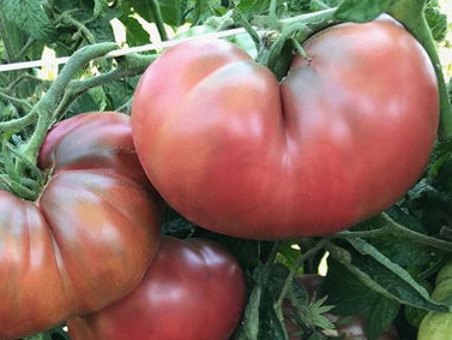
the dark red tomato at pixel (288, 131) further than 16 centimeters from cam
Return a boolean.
true

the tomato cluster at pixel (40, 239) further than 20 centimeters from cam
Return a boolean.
true

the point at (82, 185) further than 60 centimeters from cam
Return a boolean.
false

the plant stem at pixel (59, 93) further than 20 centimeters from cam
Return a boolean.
true

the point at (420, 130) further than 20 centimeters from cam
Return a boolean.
true

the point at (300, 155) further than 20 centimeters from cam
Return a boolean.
true

